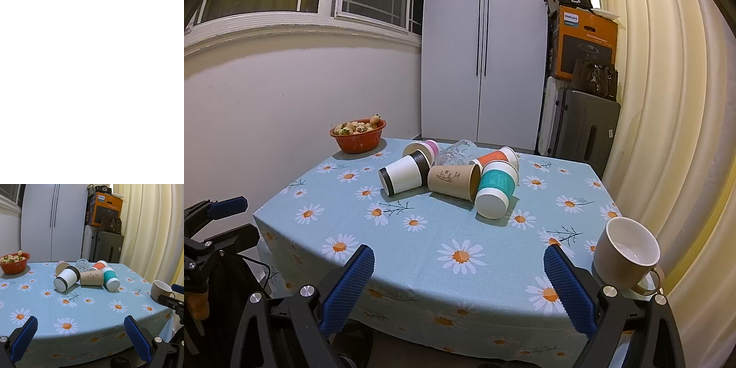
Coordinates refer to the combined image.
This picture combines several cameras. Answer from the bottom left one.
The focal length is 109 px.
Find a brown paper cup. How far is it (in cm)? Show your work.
Location: (91, 278)
Edges: (80, 277), (103, 277)
Size in pixels = 103 - 80 = 23 px
Physical size: about 8.9 cm
Distance from the camera = focal length * physical size / size in pixels = 109 * 8.9 / 23 = 42.2 cm
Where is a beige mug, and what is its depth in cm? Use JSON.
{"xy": [160, 291], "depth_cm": 35.7}
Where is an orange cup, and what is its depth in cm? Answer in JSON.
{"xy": [99, 265], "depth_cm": 50.3}
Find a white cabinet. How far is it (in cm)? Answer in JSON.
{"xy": [52, 213], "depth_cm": 131.7}
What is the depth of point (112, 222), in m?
1.184
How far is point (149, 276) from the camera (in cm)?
102.5
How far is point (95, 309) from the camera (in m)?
0.327
